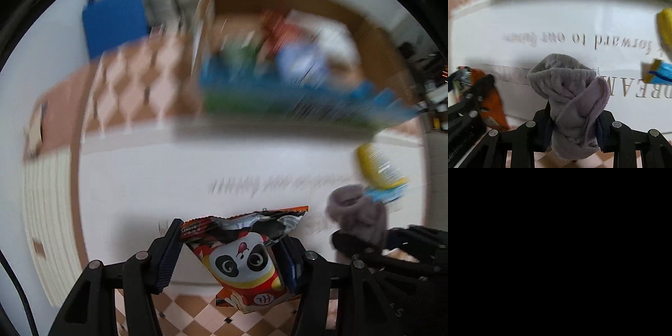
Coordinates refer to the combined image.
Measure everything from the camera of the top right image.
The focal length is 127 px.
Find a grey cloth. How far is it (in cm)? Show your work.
Pixel: (572, 92)
Opposite edges: (550, 112), (610, 91)
Size in pixels = sqrt((610 - 550)^2 + (112 - 91)^2) = 64 px
Real size ≈ 4.6 cm
Depth = focal length * real size / size in pixels = 127 * 4.6 / 64 = 9.1 cm
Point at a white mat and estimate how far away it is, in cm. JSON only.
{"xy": [615, 22], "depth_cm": 15.1}
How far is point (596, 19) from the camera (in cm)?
15.5
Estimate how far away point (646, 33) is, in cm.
14.5
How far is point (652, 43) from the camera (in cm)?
14.5
